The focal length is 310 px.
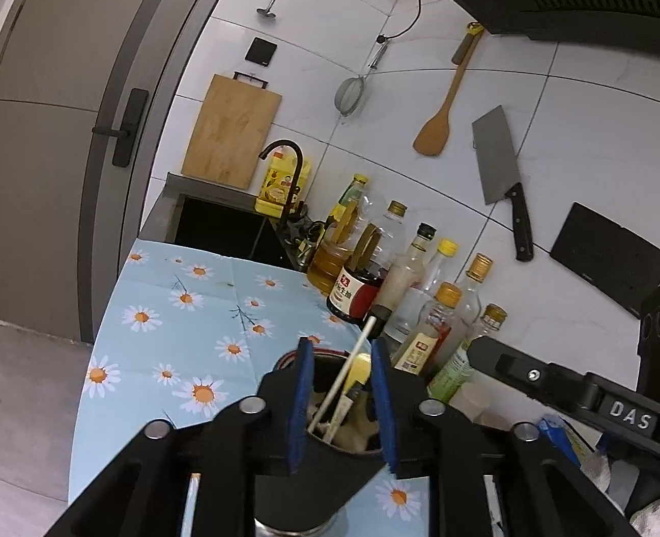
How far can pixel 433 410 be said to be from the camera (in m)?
0.08

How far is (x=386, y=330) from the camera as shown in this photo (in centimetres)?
56.6

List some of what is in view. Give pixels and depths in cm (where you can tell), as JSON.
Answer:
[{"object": "cleaver", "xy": [500, 173], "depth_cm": 45.3}, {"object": "mesh strainer", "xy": [350, 95]}, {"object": "hanging wooden spatula", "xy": [434, 135], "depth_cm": 61.6}, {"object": "white stick-like handle", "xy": [343, 374], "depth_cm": 24.3}, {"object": "tabletop", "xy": [180, 331], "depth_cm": 41.4}, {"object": "curved black faucet", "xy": [299, 162], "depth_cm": 97.0}]

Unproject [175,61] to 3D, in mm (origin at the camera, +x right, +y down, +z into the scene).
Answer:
(-525, -687, 792)

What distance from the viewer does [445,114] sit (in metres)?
0.60

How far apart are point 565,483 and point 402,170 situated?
73.2 centimetres

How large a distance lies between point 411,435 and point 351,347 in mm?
500

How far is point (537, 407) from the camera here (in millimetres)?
339

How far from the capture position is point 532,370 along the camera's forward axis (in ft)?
0.41

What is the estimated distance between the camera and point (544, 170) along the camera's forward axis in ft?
1.28

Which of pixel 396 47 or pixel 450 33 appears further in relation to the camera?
pixel 396 47

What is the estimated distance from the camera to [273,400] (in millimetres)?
87

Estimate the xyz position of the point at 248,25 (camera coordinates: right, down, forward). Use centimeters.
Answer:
(-28.8, -81.5, 80.2)

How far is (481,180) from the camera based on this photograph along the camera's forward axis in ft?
1.63

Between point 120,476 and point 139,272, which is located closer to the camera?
point 120,476

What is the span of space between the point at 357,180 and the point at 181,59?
29.23 inches

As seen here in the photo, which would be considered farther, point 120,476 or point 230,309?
point 230,309

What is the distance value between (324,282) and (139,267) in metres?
0.41
